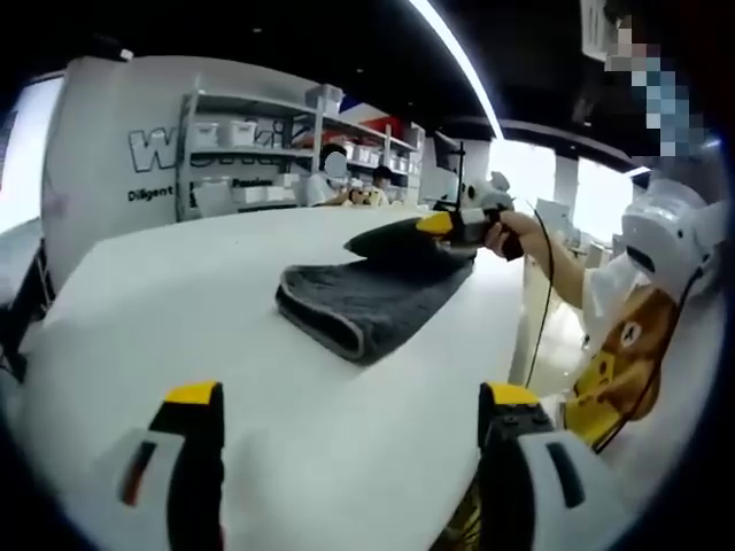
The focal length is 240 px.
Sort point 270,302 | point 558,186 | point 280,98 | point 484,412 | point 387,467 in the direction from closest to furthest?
point 484,412, point 387,467, point 270,302, point 280,98, point 558,186

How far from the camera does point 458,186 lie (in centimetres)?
212.1

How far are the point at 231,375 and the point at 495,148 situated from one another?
6.511 m

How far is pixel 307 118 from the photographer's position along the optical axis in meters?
2.639

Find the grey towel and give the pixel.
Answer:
(373, 296)

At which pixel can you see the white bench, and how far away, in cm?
(171, 310), 24.4 cm

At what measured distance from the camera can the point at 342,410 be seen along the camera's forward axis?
6.22 inches

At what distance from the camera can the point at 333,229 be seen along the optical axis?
783 mm

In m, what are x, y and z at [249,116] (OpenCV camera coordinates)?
(-1.353, -1.932, 2.240)

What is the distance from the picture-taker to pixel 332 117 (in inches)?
100.06

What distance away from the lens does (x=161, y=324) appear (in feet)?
0.698

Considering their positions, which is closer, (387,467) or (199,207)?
(387,467)

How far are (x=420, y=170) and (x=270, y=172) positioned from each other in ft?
12.014

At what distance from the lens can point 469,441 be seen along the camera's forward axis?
0.129 metres

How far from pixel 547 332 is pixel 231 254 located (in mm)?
2554

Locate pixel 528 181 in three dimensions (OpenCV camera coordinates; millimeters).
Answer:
(3966, -2209, 4380)

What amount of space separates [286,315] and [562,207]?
6066 mm

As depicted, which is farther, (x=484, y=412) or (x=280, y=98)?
(x=280, y=98)

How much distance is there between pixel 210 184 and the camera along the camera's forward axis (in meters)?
1.865
